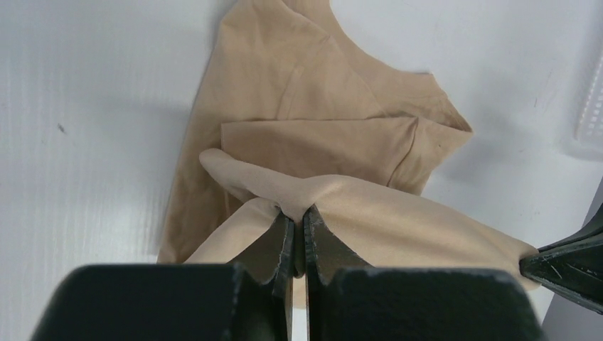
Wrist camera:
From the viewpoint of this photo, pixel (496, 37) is 36 cm away.
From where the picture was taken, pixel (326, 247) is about 9 cm away.
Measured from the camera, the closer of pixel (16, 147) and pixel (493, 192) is pixel (16, 147).
